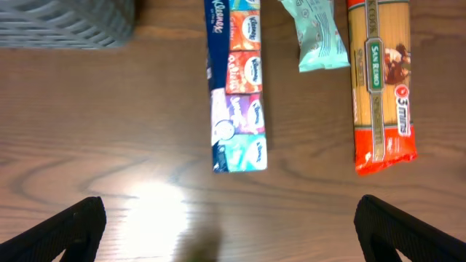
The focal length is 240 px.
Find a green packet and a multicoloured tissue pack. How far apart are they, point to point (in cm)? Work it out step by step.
Green packet: at (324, 54), depth ≈ 33.0 cm
Multicoloured tissue pack: at (238, 141), depth ≈ 30.9 cm
Gap across the image ≈ 17.1 cm
Depth gap = 33.0 - 30.9 = 2.1 cm
Total distance = √(gap across the image² + depth gap²) = √(17.1² + 2.1²) = 17.2 cm
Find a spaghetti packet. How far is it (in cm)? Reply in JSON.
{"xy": [379, 36], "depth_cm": 33.8}
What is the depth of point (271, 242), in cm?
38.2
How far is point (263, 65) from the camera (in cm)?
36.3
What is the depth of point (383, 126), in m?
0.345
